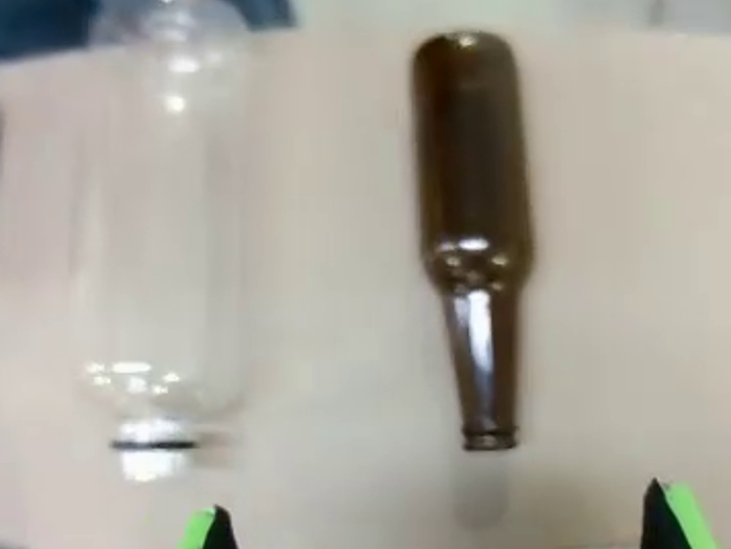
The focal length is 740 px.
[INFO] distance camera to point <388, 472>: 36 centimetres.
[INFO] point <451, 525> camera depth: 35 centimetres.
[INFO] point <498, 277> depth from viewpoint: 32 centimetres.
